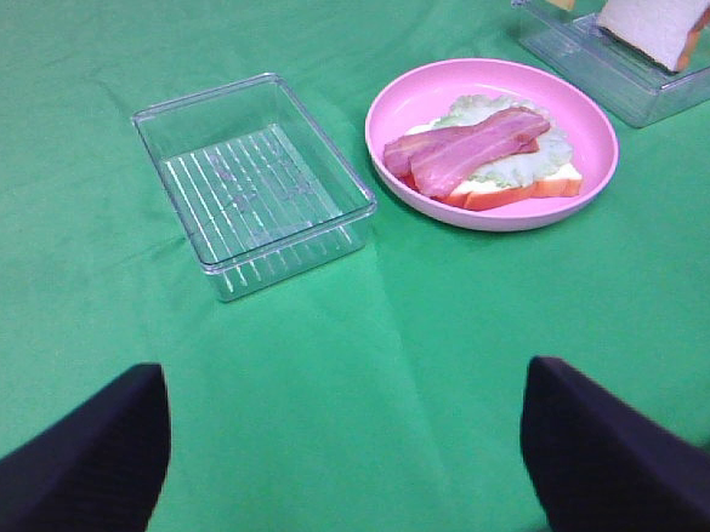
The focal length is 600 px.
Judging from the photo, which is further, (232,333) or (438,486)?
(232,333)

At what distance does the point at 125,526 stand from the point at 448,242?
39.3 centimetres

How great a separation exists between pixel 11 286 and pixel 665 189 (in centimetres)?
52.5

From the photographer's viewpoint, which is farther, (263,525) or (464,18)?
(464,18)

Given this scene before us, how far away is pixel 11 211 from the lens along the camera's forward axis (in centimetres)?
49.1

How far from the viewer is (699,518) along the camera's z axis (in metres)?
0.068

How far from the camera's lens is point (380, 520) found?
0.343 m

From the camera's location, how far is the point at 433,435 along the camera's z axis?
374 mm

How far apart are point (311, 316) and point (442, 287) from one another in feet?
0.326

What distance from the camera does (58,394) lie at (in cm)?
38.9

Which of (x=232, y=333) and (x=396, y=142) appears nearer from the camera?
(x=232, y=333)

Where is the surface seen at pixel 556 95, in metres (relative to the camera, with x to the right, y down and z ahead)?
(0.186, -0.159, 0.556)

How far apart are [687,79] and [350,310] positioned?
0.376 m

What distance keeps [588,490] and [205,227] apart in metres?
0.420

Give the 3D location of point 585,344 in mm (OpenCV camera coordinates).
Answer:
(157, 54, 416)

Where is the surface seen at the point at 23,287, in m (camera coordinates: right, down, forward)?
(-0.244, 0.016, 0.442)

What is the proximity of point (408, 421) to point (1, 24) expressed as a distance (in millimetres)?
646

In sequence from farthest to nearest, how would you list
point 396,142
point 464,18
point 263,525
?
point 464,18 > point 396,142 > point 263,525

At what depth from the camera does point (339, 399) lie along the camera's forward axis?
0.388 metres

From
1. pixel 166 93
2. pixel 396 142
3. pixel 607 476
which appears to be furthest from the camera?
pixel 166 93

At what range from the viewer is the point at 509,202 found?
48.8cm

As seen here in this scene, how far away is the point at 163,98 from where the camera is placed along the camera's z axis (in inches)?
23.15

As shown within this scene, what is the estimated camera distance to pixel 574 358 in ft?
1.342
